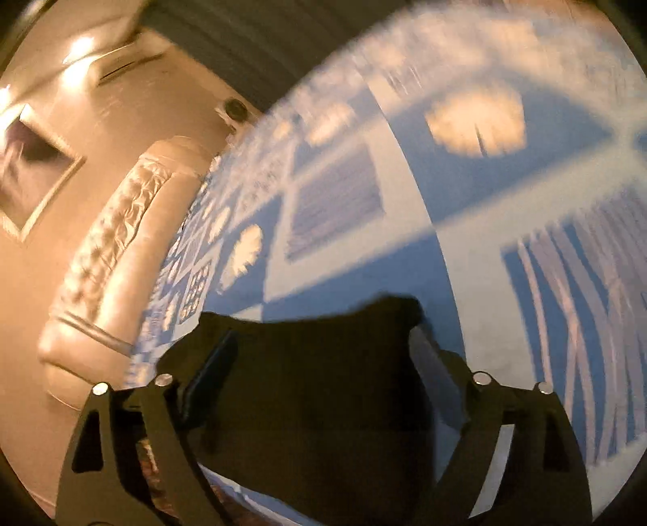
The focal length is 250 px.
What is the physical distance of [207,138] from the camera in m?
2.170

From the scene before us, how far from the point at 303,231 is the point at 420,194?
0.171m

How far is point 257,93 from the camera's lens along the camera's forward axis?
244.6cm

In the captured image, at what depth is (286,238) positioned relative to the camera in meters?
0.363

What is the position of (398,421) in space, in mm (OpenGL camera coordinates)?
(45, -96, -123)

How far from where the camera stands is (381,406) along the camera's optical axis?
0.442 feet

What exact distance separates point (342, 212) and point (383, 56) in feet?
2.042

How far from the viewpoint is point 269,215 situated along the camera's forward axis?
17.99 inches

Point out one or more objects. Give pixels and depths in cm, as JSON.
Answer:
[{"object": "tufted headboard", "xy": [109, 251], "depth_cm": 105.4}]

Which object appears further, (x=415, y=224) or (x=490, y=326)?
(x=415, y=224)

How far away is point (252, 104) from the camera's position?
2.572m

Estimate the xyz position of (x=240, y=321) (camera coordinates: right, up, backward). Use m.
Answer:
(-0.114, -0.082, -0.323)

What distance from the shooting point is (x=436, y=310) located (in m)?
0.162

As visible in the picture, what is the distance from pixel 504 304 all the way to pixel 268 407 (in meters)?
0.193

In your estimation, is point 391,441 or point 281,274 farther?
point 281,274

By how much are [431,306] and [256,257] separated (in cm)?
30.6

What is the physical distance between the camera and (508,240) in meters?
0.142

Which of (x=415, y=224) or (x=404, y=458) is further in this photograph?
(x=415, y=224)
